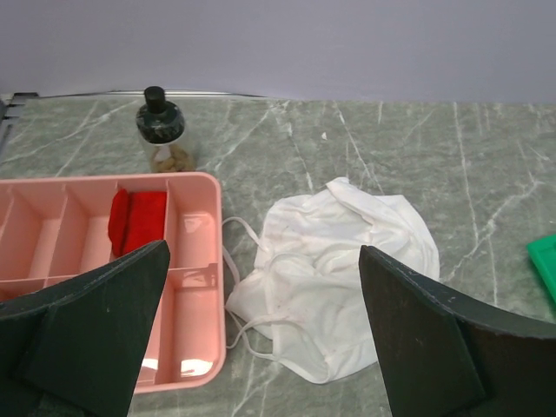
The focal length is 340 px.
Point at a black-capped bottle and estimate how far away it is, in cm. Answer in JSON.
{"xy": [159, 119], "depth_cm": 41.5}
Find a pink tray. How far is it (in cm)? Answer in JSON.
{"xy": [56, 256], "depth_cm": 36.8}
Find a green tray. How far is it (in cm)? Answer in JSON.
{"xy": [541, 249], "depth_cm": 45.1}
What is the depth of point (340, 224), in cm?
47.7
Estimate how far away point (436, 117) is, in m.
0.626
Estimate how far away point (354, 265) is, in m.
0.433
